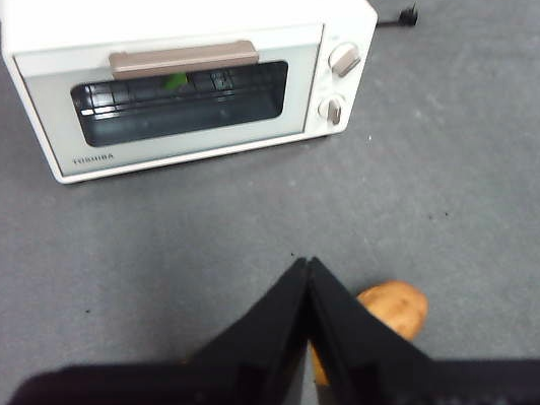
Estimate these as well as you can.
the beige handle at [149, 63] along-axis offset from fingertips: 0.320 m
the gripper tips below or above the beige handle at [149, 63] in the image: below
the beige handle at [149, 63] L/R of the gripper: left
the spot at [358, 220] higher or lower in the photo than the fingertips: higher
